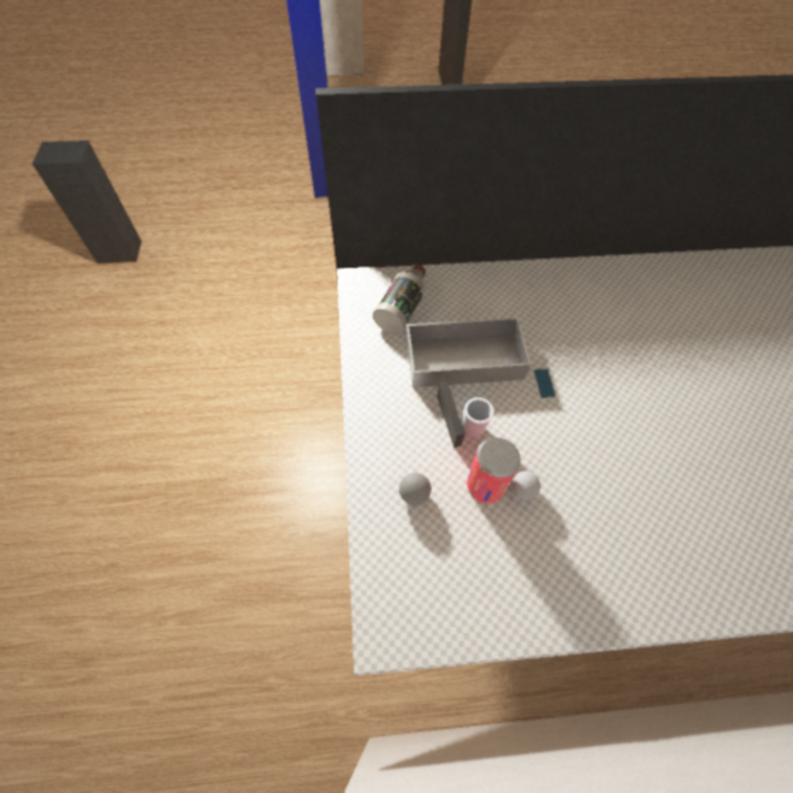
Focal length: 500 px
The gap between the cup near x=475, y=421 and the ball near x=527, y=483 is 9 centimetres.
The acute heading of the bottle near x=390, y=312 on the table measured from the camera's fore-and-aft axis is 24°.
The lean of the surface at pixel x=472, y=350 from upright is 90°.
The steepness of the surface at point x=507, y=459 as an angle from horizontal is 0°.
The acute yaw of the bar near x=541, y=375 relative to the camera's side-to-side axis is 86°.
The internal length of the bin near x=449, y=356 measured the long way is 21 centimetres.
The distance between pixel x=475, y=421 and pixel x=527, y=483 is 13 centimetres.
